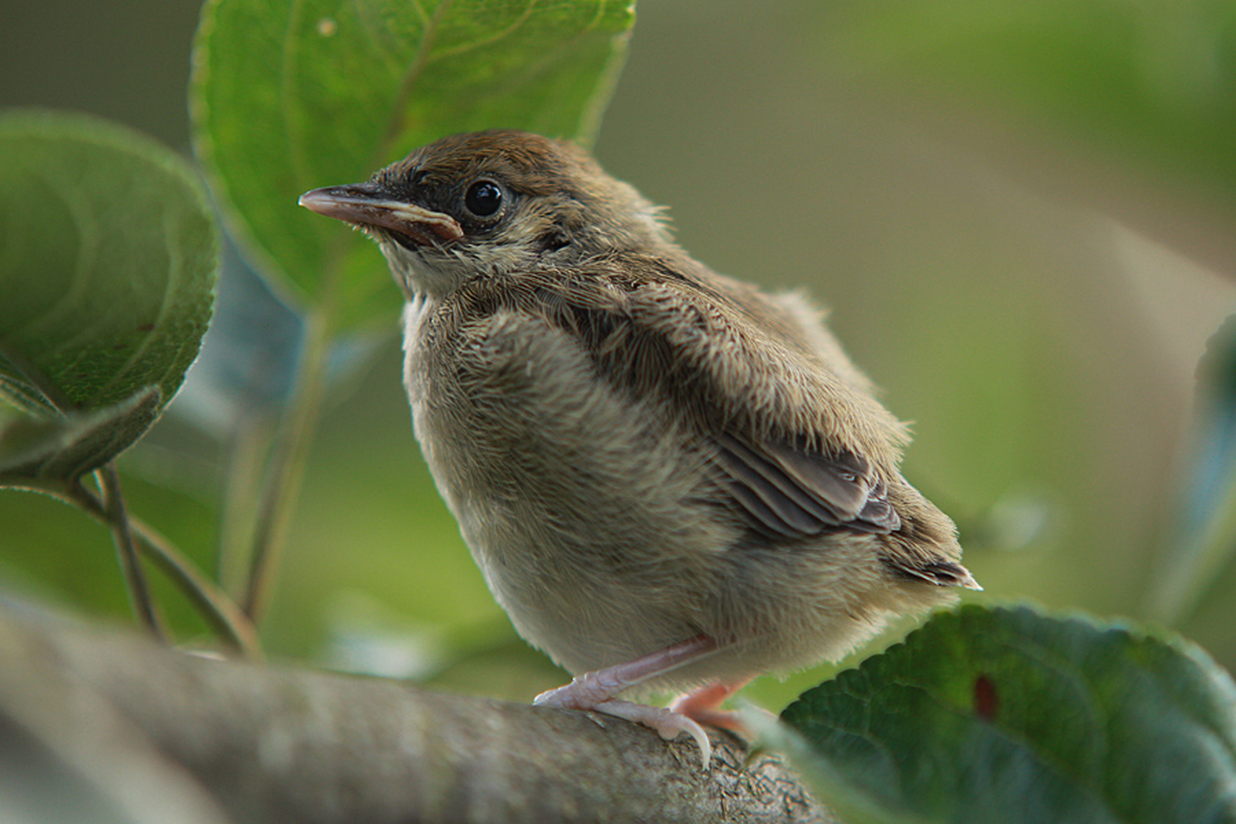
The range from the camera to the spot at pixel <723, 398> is 0.130 metres.
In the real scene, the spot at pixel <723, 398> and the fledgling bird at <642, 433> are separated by 0.008 metres, point to point.
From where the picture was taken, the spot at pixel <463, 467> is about 0.137 metres away.
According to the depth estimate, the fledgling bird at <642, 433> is 0.130 metres from the camera.
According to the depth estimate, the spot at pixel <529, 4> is 0.136 metres from the camera.
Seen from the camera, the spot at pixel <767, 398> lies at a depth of 0.131 metres.
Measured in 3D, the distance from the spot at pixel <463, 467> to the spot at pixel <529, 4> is 0.044 metres.
